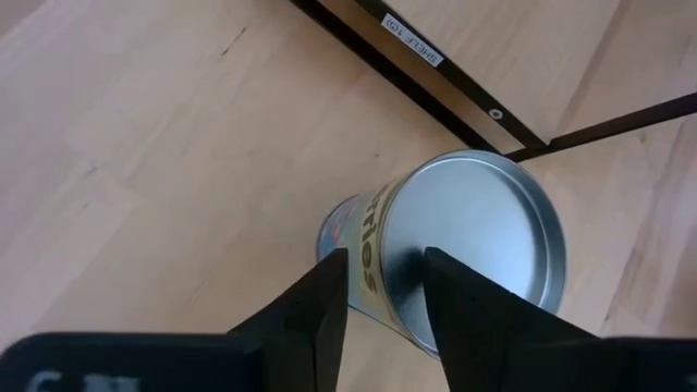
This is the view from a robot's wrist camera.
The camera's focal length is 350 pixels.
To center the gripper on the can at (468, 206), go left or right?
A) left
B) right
B)
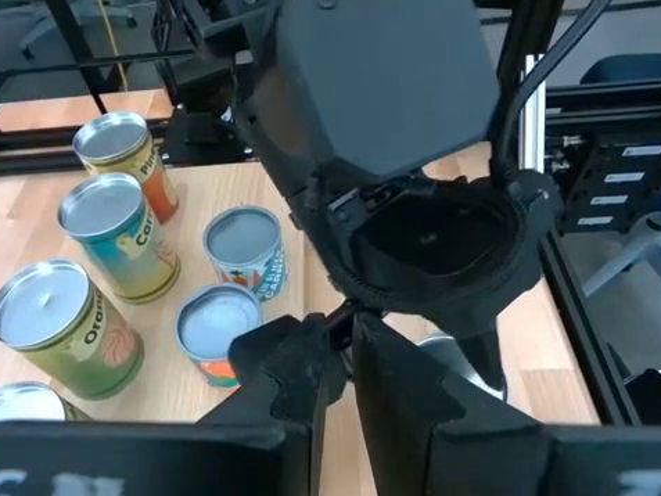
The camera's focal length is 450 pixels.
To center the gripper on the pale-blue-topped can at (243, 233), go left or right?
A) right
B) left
B)
